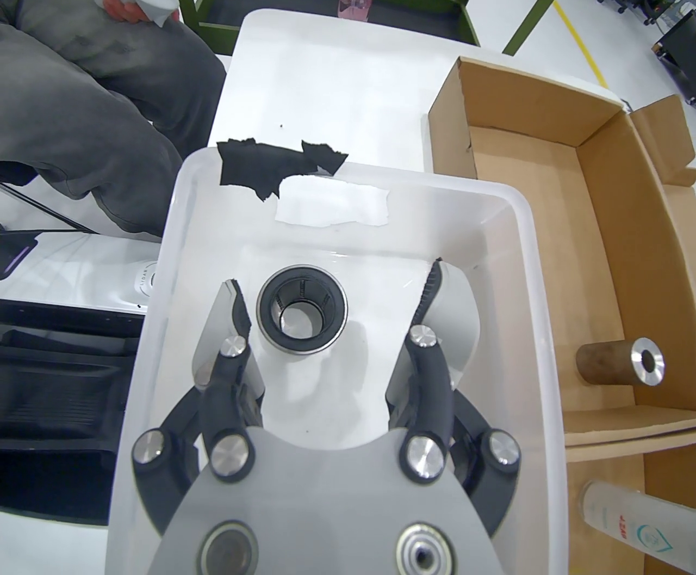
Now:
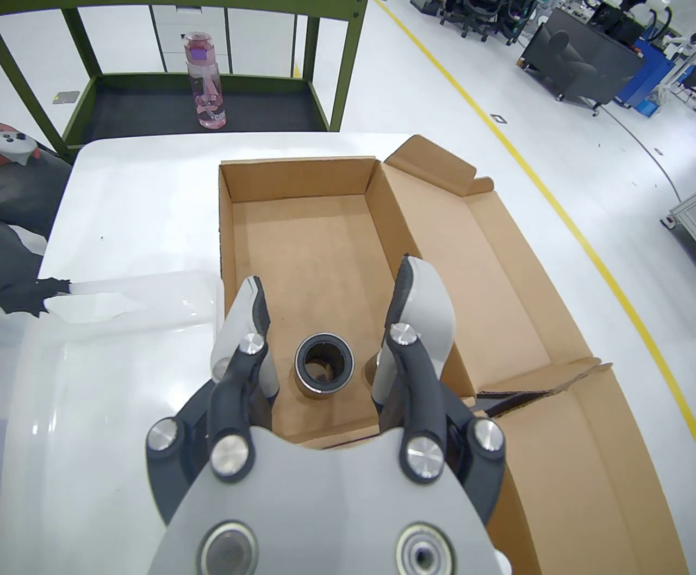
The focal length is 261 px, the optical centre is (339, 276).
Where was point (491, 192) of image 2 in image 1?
[689, 188]
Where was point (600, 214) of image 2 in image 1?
out of view
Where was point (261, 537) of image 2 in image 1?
on the gripper
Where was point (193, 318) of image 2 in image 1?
[402, 248]
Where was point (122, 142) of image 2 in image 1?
[295, 16]
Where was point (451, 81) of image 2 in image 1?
[580, 46]
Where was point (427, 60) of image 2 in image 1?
[557, 15]
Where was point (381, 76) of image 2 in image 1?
[506, 22]
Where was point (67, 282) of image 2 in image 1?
[342, 157]
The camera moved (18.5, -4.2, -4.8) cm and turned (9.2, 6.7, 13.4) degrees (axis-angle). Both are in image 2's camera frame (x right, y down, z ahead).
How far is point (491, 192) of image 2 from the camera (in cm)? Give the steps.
Same point in image 1: (689, 188)
Lens distortion: too large to triangulate
Depth by eye ≈ 47.4 cm
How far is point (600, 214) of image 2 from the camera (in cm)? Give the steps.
Same point in image 1: out of view, so can't triangulate
Depth by eye ≈ 161.6 cm
